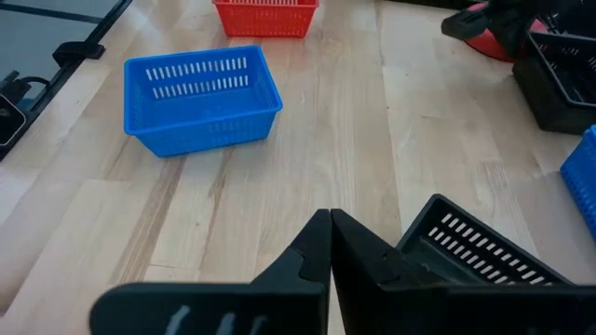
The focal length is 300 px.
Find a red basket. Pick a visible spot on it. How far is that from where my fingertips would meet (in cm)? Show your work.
Where the fingertips would meet: at (329, 221), depth ≈ 10.9 cm
Red basket: at (253, 18), depth ≈ 43.5 cm
Forward = object depth - fingertip depth = 43.5 - 10.9 = 32.6 cm
Right of the fingertips ≈ -7.7 cm
Down from the fingertips ≈ -23.9 cm
Total distance = √(forward² + right² + down²) = √(32.6² + (-7.7)² + (-23.9)²) = 41.1 cm
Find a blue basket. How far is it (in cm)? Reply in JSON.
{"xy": [203, 105], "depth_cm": 37.3}
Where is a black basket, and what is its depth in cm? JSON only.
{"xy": [555, 103], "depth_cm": 37.6}
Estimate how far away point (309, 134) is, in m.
0.36
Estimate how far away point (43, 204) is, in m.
0.28
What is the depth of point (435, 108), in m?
0.41
